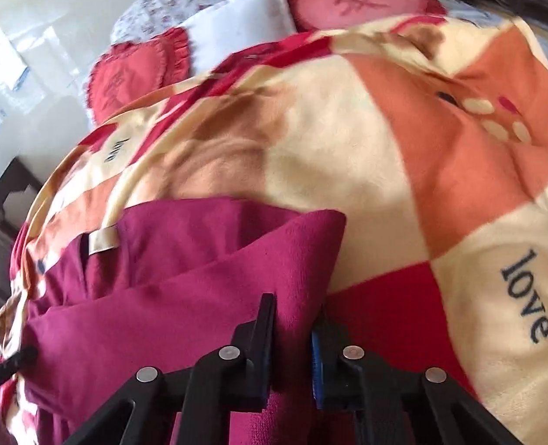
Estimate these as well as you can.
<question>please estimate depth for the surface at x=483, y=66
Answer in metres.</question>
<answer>0.210 m</answer>
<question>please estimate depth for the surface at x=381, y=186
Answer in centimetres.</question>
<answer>15.8 cm</answer>
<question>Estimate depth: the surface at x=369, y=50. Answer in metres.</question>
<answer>0.280 m</answer>
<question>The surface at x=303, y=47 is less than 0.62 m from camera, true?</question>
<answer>yes</answer>
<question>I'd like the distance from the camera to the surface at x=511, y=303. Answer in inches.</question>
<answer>3.8 in</answer>
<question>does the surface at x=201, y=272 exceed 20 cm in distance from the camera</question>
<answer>no</answer>
